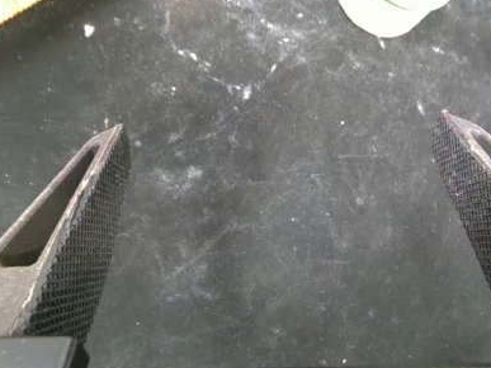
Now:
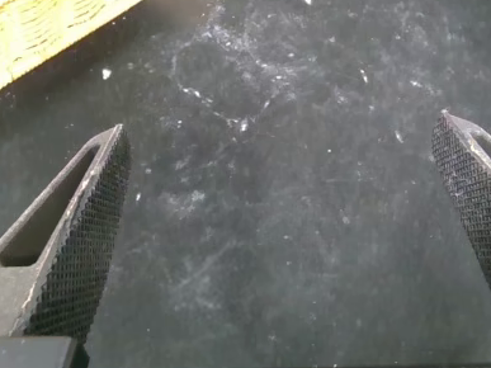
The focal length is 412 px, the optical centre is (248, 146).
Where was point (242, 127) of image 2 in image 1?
[245, 95]
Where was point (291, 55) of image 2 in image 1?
[300, 15]
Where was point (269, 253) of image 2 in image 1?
[274, 237]
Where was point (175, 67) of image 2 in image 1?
[169, 24]
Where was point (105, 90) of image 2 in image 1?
[88, 49]
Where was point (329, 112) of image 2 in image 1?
[343, 78]
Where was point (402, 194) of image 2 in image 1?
[420, 173]
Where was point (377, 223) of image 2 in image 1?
[393, 205]
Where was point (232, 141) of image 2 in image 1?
[234, 110]
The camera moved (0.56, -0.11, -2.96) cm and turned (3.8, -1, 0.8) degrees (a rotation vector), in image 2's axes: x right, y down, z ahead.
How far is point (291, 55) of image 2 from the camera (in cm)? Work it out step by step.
In image 1: (300, 15)
Lens distortion: small
With the camera's turn undone = (300, 15) rotated by (-3.8, 1, -0.8) degrees = (305, 44)
Disparity in x = 305 - 291 = 14 px
Pixels from centre = 305 - 248 = 57 px
Depth = (focal length * move right - pixels from centre * move ahead) / disparity = (412 * 0.56 - 57 * (-2.96)) / 14 = (230.72 - (-168.72)) / 14 = 399.44 / 14 = 28.5 cm
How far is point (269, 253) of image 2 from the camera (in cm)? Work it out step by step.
In image 1: (274, 237)
Lens distortion: small
With the camera's turn undone = (274, 237) rotated by (-3.8, 1, -0.8) degrees = (283, 266)
Disparity in x = 283 - 269 = 14 px
Pixels from centre = 283 - 248 = 35 px
Depth = (focal length * move right - pixels from centre * move ahead) / disparity = (412 * 0.56 - 35 * (-2.96)) / 14 = (230.72 - (-103.6)) / 14 = 334.32 / 14 = 23.9 cm
